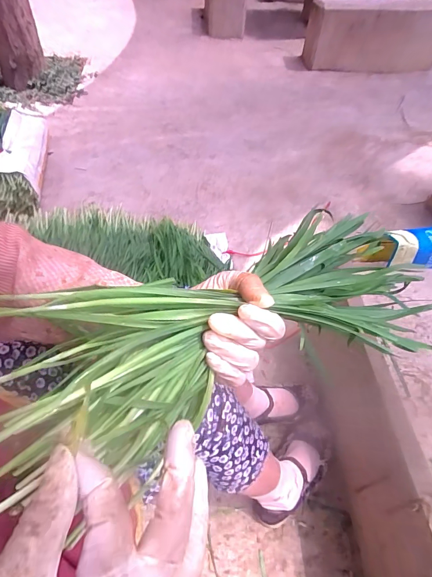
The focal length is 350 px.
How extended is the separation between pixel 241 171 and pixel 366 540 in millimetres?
1358

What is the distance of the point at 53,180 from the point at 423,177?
1656 mm

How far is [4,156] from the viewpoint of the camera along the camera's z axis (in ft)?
3.60

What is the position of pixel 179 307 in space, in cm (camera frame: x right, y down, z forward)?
(-3.0, 1.5, 27.7)

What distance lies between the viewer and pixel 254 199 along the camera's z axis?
1.39m

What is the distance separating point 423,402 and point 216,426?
0.35 meters

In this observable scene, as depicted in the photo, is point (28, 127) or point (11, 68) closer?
point (28, 127)

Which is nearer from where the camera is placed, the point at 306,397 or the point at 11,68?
the point at 306,397

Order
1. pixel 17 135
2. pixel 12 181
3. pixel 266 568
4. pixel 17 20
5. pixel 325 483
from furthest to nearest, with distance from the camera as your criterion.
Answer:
pixel 17 20
pixel 17 135
pixel 12 181
pixel 325 483
pixel 266 568

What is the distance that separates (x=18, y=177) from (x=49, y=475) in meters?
1.14

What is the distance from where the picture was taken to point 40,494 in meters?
0.16

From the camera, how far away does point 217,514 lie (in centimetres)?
68.3

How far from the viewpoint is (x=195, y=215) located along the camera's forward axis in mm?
1281

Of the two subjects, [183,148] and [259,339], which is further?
[183,148]

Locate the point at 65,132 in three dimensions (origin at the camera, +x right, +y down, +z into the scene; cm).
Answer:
(-70.9, -73.0, 157.8)

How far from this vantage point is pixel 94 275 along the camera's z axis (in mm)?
313

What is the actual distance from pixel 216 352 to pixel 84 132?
1.65 m

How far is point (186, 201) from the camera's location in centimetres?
135.9

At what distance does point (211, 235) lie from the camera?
119.7 cm

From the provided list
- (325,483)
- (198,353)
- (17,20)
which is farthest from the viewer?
(17,20)

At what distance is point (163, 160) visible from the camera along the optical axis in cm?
149.4

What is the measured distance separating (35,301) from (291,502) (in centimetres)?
56.8

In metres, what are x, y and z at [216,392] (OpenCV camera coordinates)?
(0.000, 0.116, 0.393)
